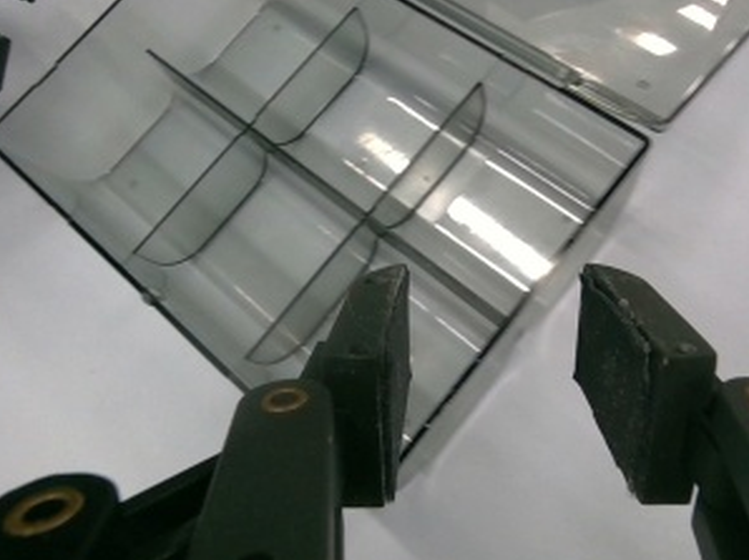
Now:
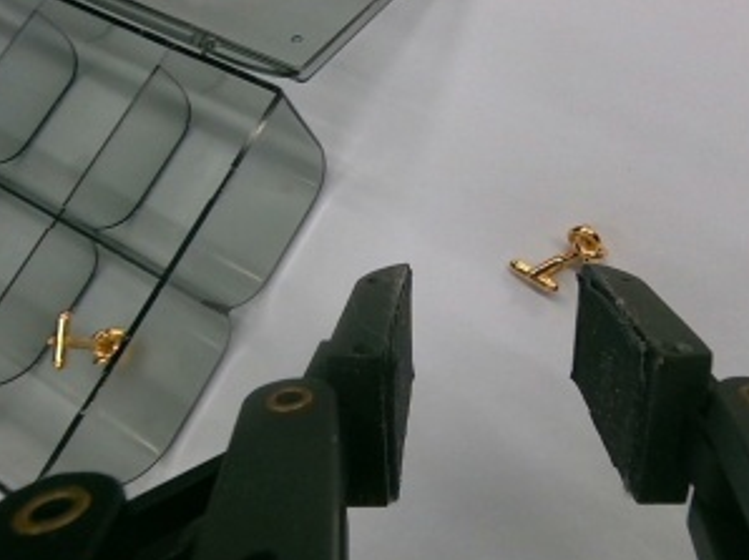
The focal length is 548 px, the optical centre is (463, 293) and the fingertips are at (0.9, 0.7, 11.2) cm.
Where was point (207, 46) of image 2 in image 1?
[572, 82]
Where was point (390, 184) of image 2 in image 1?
[680, 235]
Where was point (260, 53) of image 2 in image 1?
[624, 98]
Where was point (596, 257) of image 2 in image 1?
out of view
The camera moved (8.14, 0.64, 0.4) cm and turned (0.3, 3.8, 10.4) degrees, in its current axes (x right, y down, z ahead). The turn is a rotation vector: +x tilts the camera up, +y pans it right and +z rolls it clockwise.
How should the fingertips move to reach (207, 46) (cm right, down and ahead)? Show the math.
Match in image 1: (572, 82)
Lens distortion: small
Corrected for the turn = (572, 82) rotated by (-0.3, -3.8, -10.4) degrees = (496, 74)
Shift in x = 496 − 207 = 289 px
Pixels from centre = 496 − 463 = 33 px
Depth = (focal length × move right − pixels from centre × move ahead) / shift = (548 × 8.14 − 33 × 0.4) / 289 = (4460.72 − 13.2) / 289 = 4447.52 / 289 = 15.4 cm
Right of the camera = (x − centre x) × depth / focal length = (207 − 463) × 15.4 / 548 = -7.2 cm
Down from the camera = (y − centre y) × depth / focal length = (46 − 293) × 15.4 / 548 = -6.9 cm
Offset = (right, down, depth) − fingertips = (-7.2, -6.9, 15.4) − (0.9, 0.7, 11.2) = (-8.1, -7.6, 4.2) cm
Is that point where the fingertips would close? no
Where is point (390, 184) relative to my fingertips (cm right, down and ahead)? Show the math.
Match in image 1: (680, 235)
Lens distortion: small
Corrected for the turn = (680, 235) rotated by (-0.3, -3.8, -10.4) degrees = (626, 205)
Shift in x = 626 − 390 = 236 px
Pixels from centre = 626 − 463 = 163 px
Depth = (focal length × move right − pixels from centre × move ahead) / shift = (548 × 8.14 − 163 × 0.4) / 236 = (4460.72 − 65.2) / 236 = 4395.52 / 236 = 18.6 cm
Right of the camera = (x − centre x) × depth / focal length = (390 − 463) × 18.6 / 548 = -2.5 cm
Down from the camera = (y − centre y) × depth / focal length = (184 − 293) × 18.6 / 548 = -3.7 cm
Offset = (right, down, depth) − fingertips = (-2.5, -3.7, 18.6) − (0.9, 0.7, 11.2) = (-3.4, -4.4, 7.4) cm
Is that point where the fingertips would close? no
